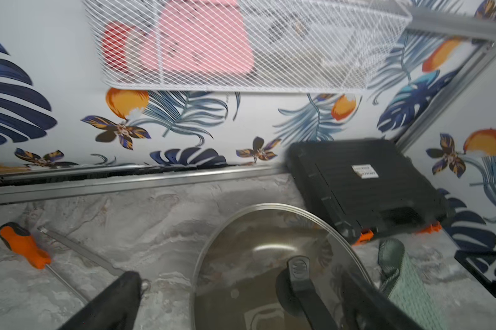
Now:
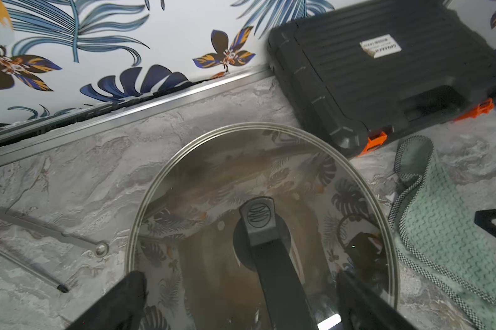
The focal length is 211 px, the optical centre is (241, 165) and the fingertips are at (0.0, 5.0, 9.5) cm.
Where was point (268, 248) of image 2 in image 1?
[306, 293]
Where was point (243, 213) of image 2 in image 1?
[289, 265]
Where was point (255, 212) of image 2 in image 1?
[297, 266]
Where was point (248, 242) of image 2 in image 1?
[290, 287]
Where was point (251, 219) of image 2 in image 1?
[294, 270]
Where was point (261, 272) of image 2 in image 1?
[307, 310]
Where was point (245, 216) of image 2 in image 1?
[290, 268]
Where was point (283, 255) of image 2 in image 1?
[317, 299]
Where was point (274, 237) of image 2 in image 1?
[309, 287]
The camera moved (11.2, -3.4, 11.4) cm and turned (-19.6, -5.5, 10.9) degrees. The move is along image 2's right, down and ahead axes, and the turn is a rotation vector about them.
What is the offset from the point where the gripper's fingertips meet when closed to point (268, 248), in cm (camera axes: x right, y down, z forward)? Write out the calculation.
In image 1: (306, 293)
Lens distortion: small
With the camera's turn undone = (306, 293) rotated by (19.6, 5.5, -10.9) degrees = (334, 197)
Parallax in x = 334 − 268 = 66 px
Pixels from centre = 334 − 241 = 93 px
Depth = (focal length × move right − pixels from centre × move ahead) ÷ parallax = (211 × 11.2 − 93 × 11.4) ÷ 66 = (2363.2 − 1060.2) ÷ 66 = 1303 ÷ 66 = 19.7 cm
Right of the camera ≈ 2.6 cm
Down from the camera ≈ 7.3 cm
Offset = (right, down, depth) − fingertips = (2.6, 7.3, 19.7) − (0.0, 5.0, 9.5) = (2.6, 2.3, 10.2) cm
Between the fingers? no
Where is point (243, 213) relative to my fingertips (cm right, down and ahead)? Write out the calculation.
In image 1: (289, 265)
Lens distortion: small
With the camera's turn undone = (289, 265) rotated by (19.6, 5.5, -10.9) degrees = (316, 176)
Parallax in x = 316 − 243 = 73 px
Pixels from centre = 316 − 241 = 75 px
Depth = (focal length × move right − pixels from centre × move ahead) ÷ parallax = (211 × 11.2 − 75 × 11.4) ÷ 73 = (2363.2 − 855) ÷ 73 = 1508.2 ÷ 73 = 20.7 cm
Right of the camera ≈ 0.2 cm
Down from the camera ≈ 4.4 cm
Offset = (right, down, depth) − fingertips = (0.2, 4.4, 20.7) − (0.0, 5.0, 9.5) = (0.2, -0.6, 11.2) cm
Between the fingers? no
